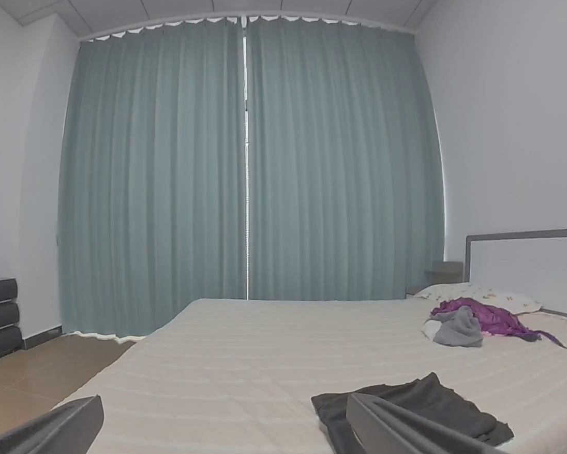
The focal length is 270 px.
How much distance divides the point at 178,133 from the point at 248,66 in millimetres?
838

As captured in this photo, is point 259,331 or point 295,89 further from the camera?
point 295,89

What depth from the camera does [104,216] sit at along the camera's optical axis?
1878 millimetres

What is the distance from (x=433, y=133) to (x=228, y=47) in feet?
6.309

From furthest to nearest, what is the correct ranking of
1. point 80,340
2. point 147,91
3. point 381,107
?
point 381,107, point 147,91, point 80,340

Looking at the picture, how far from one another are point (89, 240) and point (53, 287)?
0.521 metres

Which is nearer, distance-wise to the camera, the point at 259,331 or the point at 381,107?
the point at 259,331

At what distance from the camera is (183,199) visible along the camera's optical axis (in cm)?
197.3

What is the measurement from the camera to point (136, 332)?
180.9 centimetres

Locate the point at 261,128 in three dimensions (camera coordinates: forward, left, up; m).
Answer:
(2.102, 0.155, 0.779)

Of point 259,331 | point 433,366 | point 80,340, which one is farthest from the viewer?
point 80,340

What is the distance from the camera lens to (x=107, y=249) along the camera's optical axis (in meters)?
1.852

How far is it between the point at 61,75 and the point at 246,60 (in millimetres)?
1690

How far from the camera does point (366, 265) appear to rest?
6.886 feet

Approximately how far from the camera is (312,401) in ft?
1.497

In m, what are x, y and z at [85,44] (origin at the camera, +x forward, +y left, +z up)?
(2.030, 1.874, 1.988)

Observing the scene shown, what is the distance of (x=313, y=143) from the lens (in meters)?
2.142

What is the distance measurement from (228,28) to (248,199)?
165.0cm

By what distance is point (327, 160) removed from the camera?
214.0 cm

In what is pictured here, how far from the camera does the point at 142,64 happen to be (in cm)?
205.8

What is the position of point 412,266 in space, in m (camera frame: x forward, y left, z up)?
(2.168, -1.075, -0.295)

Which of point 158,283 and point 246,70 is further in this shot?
point 246,70

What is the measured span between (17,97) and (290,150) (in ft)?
7.534
